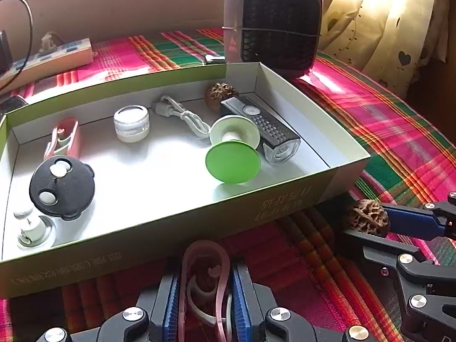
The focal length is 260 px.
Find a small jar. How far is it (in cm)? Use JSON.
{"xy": [131, 122], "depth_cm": 17.8}
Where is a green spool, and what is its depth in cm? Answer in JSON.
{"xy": [233, 161], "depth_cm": 15.2}
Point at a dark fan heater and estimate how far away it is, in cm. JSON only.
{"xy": [272, 22], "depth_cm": 22.7}
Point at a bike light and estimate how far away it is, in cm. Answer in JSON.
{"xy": [262, 128], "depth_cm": 17.3}
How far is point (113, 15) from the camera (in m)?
0.40
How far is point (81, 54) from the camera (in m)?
0.30
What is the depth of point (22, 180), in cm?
16.0
